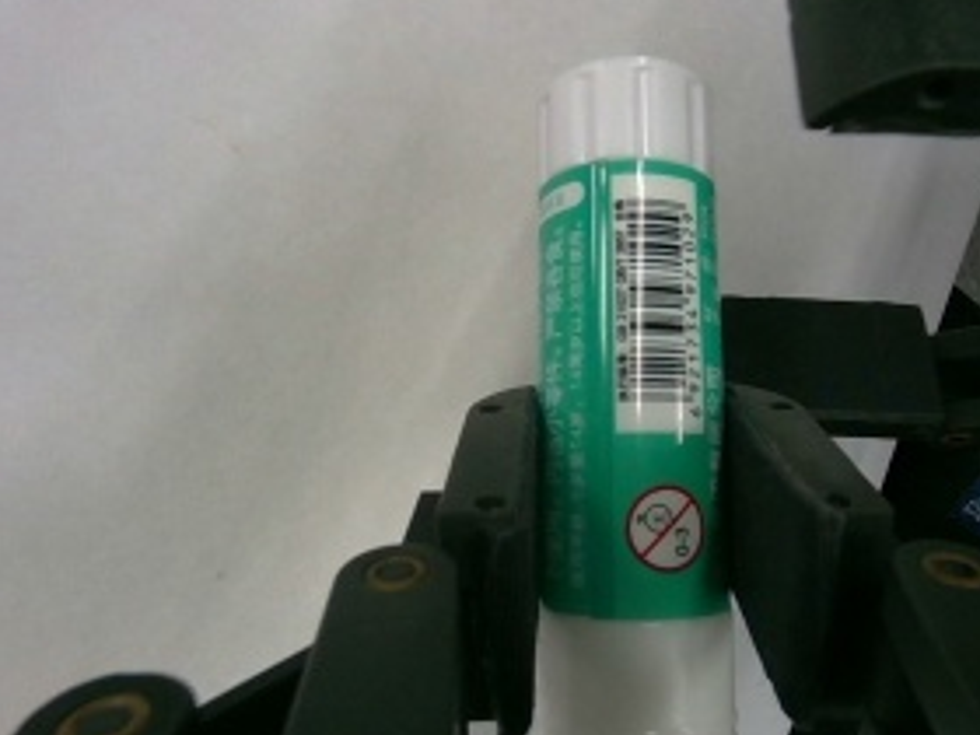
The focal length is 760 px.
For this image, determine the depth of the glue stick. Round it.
Looking through the camera, the glue stick is about 3 inches away.
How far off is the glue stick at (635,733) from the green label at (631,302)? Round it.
From the green label at (631,302) to the glue stick at (635,733) it is 2 inches.
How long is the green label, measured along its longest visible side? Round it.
The real-world length of the green label comes to approximately 2 inches.
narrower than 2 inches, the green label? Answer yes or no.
Yes
